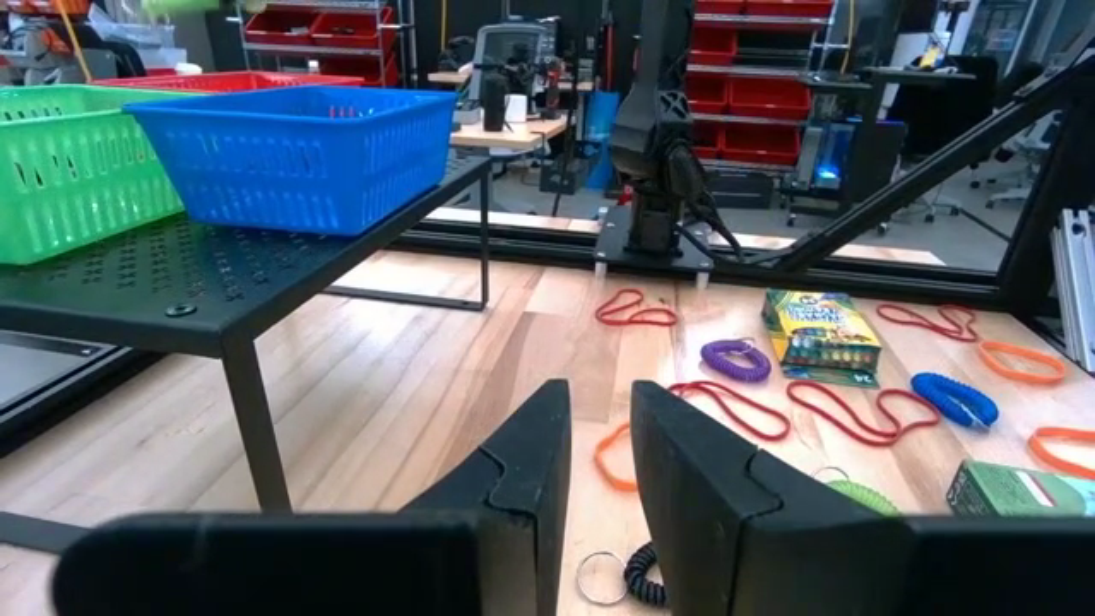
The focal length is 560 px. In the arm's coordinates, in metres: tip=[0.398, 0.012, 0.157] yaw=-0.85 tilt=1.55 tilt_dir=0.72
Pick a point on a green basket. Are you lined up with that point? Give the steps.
Green basket: at (86, 182)
Where the gripper would land if lowered straight down: below the picture
Offset right in the picture ~ -0.212 m
Offset up in the picture ~ 0.144 m
Picture right, in the arm's axes = (cos(yaw), sin(yaw)) = (cos(-0.85), sin(-0.85)) = (0.660, -0.751)
Picture up, in the arm's axes = (-sin(yaw), cos(yaw)) = (0.751, 0.660)
Move = offset right * picture right + offset up * picture up = -0.212 * (0.660, -0.751) + 0.144 * (0.751, 0.660) = (-0.032, 0.254) m
Target = tip + move = (0.398, 0.012) + (-0.032, 0.254) = (0.366, 0.266) m
Length of the move = sqrt((-0.032)**2 + 0.254**2) = 0.256 m
Lined up (within 0.02 m)? 0.256 >= 0.02, so no
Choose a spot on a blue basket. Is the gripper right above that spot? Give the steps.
Blue basket: at (295, 159)
Where the gripper would land if lowered straight down: below the picture
Offset right in the picture ~ -0.125 m
Offset up in the picture ~ 0.155 m
Picture right, in the arm's axes = (cos(yaw), sin(yaw)) = (cos(-0.85), sin(-0.85)) = (0.660, -0.751)
Picture up, in the arm's axes = (-sin(yaw), cos(yaw)) = (0.751, 0.660)
Move = offset right * picture right + offset up * picture up = -0.125 * (0.660, -0.751) + 0.155 * (0.751, 0.660) = (0.034, 0.196) m
Target = tip + move = (0.398, 0.012) + (0.034, 0.196) = (0.432, 0.208) m
Length of the move = sqrt(0.034**2 + 0.196**2) = 0.199 m
Lined up (within 0.02 m)? 0.199 >= 0.02, so no
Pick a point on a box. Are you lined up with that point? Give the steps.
Box: at (827, 344)
Where the gripper would land if lowered straight down: below the picture
Offset right in the picture ~ 0.204 m
Offset up in the picture ~ 0.297 m
Picture right, in the arm's axes = (cos(yaw), sin(yaw)) = (cos(-0.85), sin(-0.85)) = (0.660, -0.751)
Picture up, in the arm's axes = (-sin(yaw), cos(yaw)) = (0.751, 0.660)
Move = offset right * picture right + offset up * picture up = 0.204 * (0.660, -0.751) + 0.297 * (0.751, 0.660) = (0.358, 0.043) m
Target = tip + move = (0.398, 0.012) + (0.358, 0.043) = (0.756, 0.055) m
Length of the move = sqrt(0.358**2 + 0.043**2) = 0.361 m
Lined up (within 0.02 m)? 0.361 >= 0.02, so no
